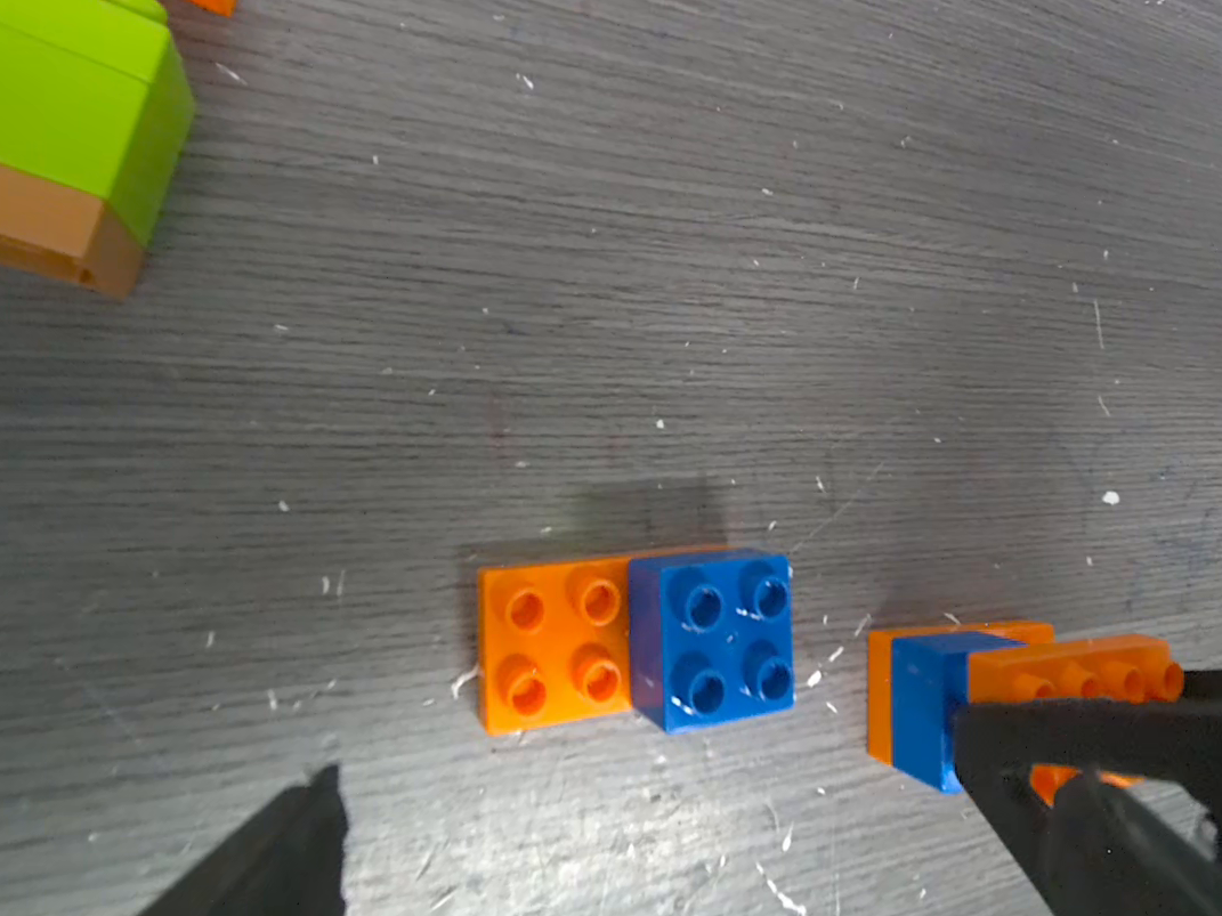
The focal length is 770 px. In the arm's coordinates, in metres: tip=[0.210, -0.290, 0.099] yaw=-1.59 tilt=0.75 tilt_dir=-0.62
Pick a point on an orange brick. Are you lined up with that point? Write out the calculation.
Orange brick: pixel (555, 611)
Spot straight below the gripper: (519, 706)
Gap right in the picture: about 0.008 m
Gap up in the picture: about 0.017 m
Picture right, in the arm's axes = (cos(yaw), sin(yaw)) = (cos(-1.59), sin(-1.59)) = (-0.019, -1.000)
Picture up, in the arm's axes = (-sin(yaw), cos(yaw)) = (1.000, -0.019)
Move = gap right * picture right + gap up * picture up = 0.008 * (-0.019, -1.000) + 0.017 * (1.000, -0.019) = (0.017, -0.008) m
New position = tip + move = (0.210, -0.290) + (0.017, -0.008) = (0.227, -0.298) m
Length of the move = sqrt(0.017^2 + (-0.008)^2) = 0.019 m
Lined up (within 0.02 m)? 0.019 < 0.02, so yes
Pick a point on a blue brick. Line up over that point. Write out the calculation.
Blue brick: pixel (706, 602)
Spot straight below the gripper: (519, 706)
Gap right in the picture: about 0.035 m
Gap up in the picture: about 0.019 m
Picture right, in the arm's axes = (cos(yaw), sin(yaw)) = (cos(-1.59), sin(-1.59)) = (-0.019, -1.000)
Picture up, in the arm's axes = (-sin(yaw), cos(yaw)) = (1.000, -0.019)
Move = gap right * picture right + gap up * picture up = 0.035 * (-0.019, -1.000) + 0.019 * (1.000, -0.019) = (0.018, -0.035) m
New position = tip + move = (0.210, -0.290) + (0.018, -0.035) = (0.228, -0.325) m
Length of the move = sqrt(0.018^2 + (-0.035)^2) = 0.039 m
Lined up before the move (within 0.02 m)? 0.039 >= 0.02, so no
